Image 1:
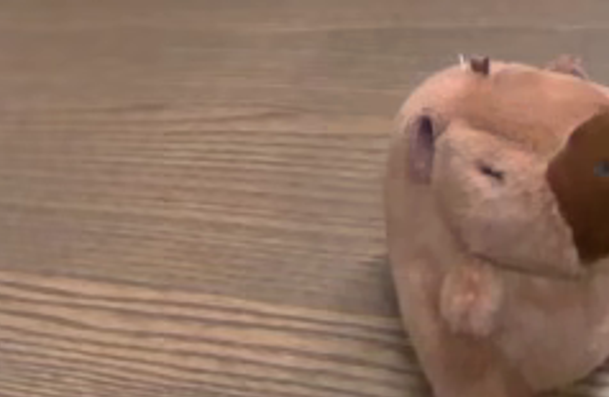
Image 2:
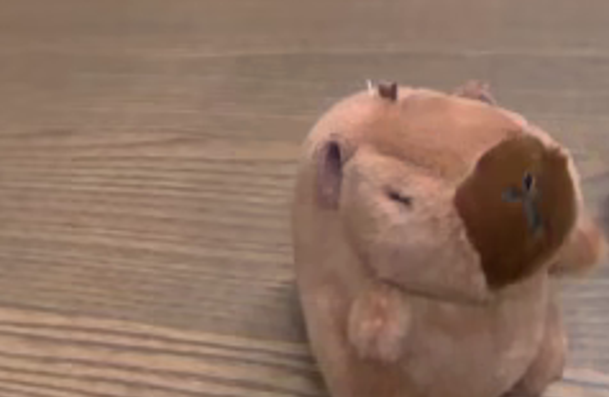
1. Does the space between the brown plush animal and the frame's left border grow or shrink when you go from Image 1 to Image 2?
shrink
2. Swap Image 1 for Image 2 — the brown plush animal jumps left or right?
left
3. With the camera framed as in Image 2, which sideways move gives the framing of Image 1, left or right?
left
